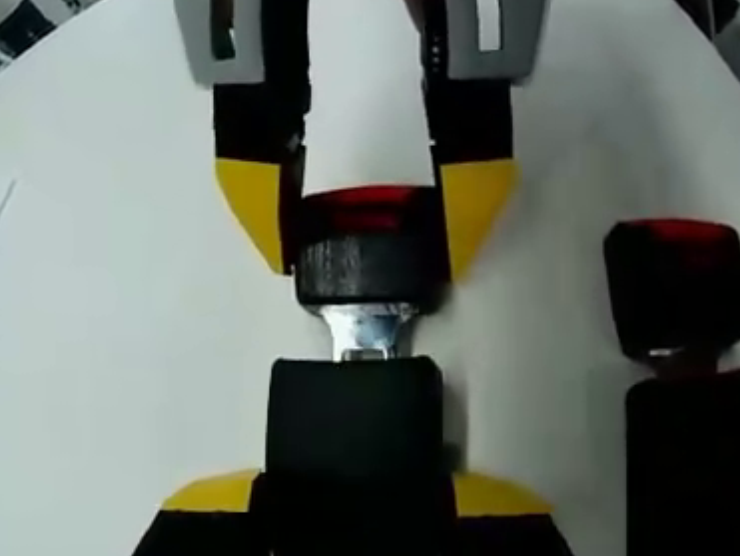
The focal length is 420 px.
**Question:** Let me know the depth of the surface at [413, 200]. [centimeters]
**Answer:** 13.5 cm

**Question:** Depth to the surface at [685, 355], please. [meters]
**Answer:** 0.108 m

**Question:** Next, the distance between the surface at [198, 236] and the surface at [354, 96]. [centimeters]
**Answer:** 10.5 cm

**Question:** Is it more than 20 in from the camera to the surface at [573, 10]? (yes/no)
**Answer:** no

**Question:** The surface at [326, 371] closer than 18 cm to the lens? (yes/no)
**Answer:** yes

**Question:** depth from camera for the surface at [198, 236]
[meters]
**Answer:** 0.186 m

